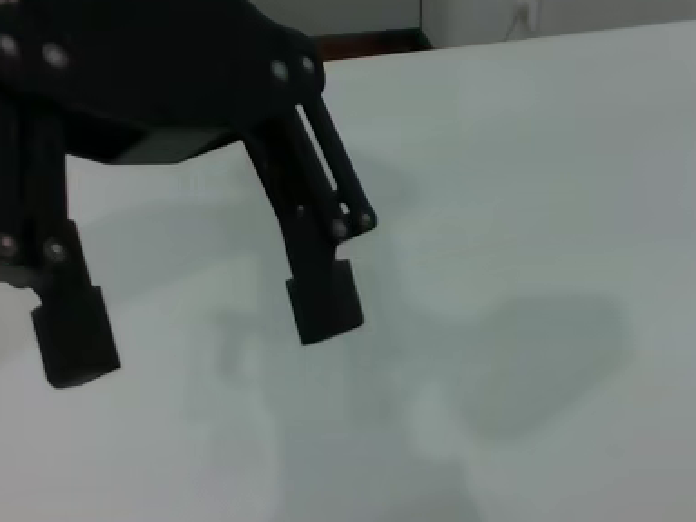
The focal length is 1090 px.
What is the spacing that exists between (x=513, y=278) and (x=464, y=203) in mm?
64

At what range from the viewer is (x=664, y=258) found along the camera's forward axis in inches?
20.53

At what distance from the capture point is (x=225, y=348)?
47.2cm

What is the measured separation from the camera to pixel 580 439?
0.428 m

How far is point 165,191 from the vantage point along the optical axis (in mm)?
568

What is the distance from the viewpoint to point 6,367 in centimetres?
46.3

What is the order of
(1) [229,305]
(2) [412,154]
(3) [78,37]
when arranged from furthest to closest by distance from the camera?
(2) [412,154] > (1) [229,305] > (3) [78,37]

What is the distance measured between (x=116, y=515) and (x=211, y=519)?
3.4cm

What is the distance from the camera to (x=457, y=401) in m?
0.445

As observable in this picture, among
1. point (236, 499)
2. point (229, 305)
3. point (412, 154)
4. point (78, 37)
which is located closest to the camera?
point (78, 37)

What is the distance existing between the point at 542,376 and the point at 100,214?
0.235 metres

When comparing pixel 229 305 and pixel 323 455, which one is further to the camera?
pixel 229 305

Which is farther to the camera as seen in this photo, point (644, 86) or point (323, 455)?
point (644, 86)

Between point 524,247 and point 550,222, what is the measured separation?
0.026 metres

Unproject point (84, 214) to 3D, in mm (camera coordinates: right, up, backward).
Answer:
(-129, 22, -552)

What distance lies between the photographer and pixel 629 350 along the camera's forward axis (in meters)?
0.469

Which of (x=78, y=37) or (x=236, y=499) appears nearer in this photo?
(x=78, y=37)

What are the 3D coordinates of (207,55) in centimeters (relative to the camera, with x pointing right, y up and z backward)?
(-3.1, 4.5, -24.7)

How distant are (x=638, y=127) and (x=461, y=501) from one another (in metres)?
0.299

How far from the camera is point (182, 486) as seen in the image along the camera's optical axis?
0.410 meters

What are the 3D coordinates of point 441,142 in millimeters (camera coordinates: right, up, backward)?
(51, 65, -607)

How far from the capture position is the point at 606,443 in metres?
0.426

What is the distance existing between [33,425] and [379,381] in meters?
0.138
